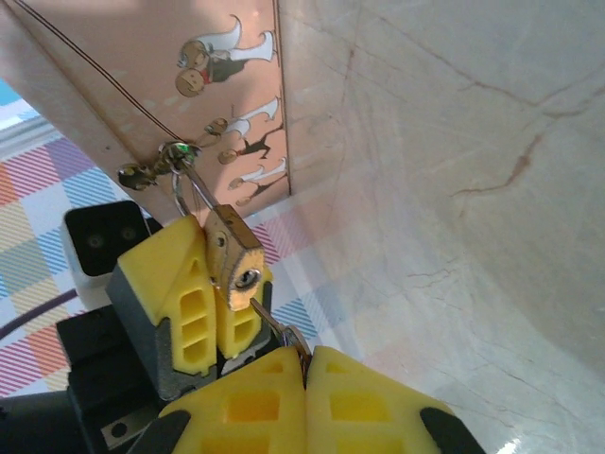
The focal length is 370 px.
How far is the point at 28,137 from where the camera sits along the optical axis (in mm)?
758

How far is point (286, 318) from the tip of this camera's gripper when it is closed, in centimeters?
69.1

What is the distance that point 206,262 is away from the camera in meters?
0.14

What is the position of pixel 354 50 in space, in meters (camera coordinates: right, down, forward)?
(0.014, -0.045, 0.093)

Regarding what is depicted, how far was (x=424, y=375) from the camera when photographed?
16.6 cm

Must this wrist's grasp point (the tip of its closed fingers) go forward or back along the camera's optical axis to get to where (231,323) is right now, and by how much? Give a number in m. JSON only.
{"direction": "forward", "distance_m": 0.059}

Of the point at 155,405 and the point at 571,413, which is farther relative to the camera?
the point at 155,405

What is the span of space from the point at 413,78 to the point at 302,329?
2.400ft

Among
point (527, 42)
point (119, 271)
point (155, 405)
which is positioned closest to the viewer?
point (527, 42)

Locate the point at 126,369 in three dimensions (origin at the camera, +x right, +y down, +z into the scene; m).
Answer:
(-0.078, 0.064, 0.167)

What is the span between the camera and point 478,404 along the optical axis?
12.3 cm

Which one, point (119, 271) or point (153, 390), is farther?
point (153, 390)

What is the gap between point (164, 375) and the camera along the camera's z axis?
141mm

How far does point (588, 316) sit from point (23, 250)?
0.91 m

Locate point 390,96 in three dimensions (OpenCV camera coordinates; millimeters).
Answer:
(22, -31, 87)

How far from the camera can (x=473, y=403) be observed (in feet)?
0.42

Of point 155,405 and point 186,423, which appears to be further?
point 155,405

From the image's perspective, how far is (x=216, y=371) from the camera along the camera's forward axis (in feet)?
0.53

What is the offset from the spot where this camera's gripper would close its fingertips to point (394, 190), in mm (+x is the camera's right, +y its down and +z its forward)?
(27, -46, 16)

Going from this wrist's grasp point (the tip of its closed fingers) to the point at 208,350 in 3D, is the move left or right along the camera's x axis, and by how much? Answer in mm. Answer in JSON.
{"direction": "left", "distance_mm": 38}

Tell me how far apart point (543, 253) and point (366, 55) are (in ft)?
0.19

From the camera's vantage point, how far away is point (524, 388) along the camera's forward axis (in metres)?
0.09

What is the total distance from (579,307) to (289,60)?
12.4 cm

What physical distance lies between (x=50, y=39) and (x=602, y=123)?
0.13 metres

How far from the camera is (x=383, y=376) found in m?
0.07

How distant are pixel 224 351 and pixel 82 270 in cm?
9.7

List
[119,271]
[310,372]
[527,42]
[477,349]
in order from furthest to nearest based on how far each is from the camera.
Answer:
1. [119,271]
2. [477,349]
3. [310,372]
4. [527,42]
